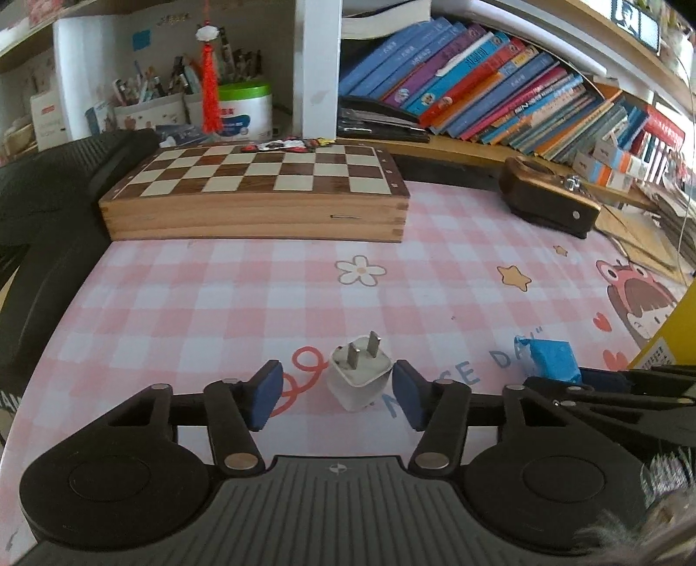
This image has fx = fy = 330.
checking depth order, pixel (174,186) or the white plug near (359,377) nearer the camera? the white plug near (359,377)
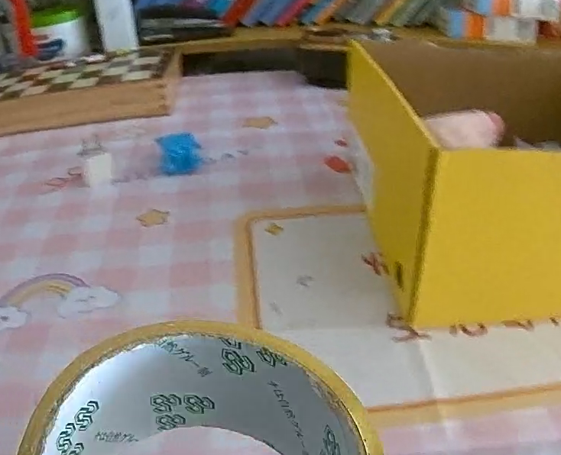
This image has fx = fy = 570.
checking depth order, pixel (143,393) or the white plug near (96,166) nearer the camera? pixel (143,393)
